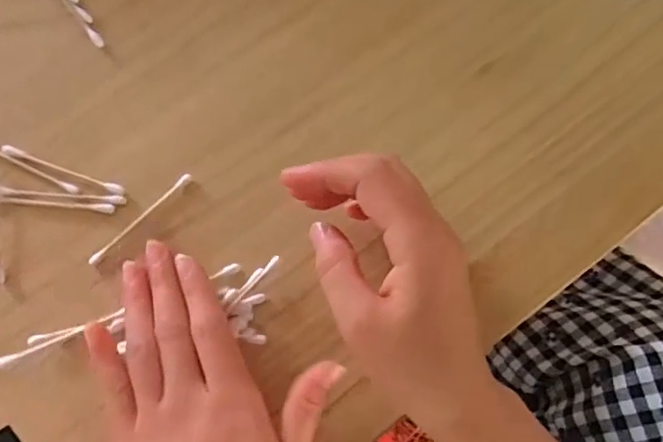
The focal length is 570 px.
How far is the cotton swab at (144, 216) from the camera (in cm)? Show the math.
Endpoints: (90, 265), (191, 175)
True span ~ 7.4 cm
Apparent span = sqrt((191 - 90)**2 + (265 - 175)**2) = 135 px
Distance = focal length * true span / apparent span = 570 * 7.4 / 135 = 31.2 cm
